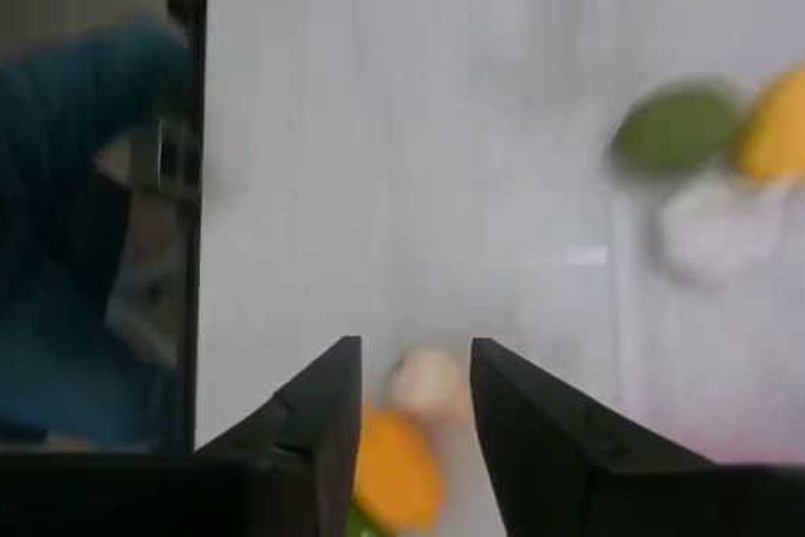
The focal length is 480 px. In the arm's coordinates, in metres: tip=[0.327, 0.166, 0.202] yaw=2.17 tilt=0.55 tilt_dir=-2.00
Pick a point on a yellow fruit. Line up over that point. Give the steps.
Yellow fruit: at (795, 146)
Going straight down, the gripper lands at: (489, 333)
Gap right in the image ≈ 0.154 m
Gap up in the image ≈ 0.094 m
Image right, in the arm's axes = (cos(yaw), sin(yaw)) = (cos(2.17), sin(2.17)) = (-0.564, 0.826)
Image up, in the arm's axes = (-sin(yaw), cos(yaw)) = (-0.826, -0.564)
Move = gap right · image right + gap up · image up = 0.154 · (-0.564, 0.826) + 0.094 · (-0.826, -0.564) = (-0.164, 0.074) m
New position = tip + move = (0.327, 0.166) + (-0.164, 0.074) = (0.163, 0.240) m
Distance to move = √((-0.164)² + 0.074²) = 0.180 m
Lined up already (within 0.02 m)? 0.180 ≥ 0.02, so no
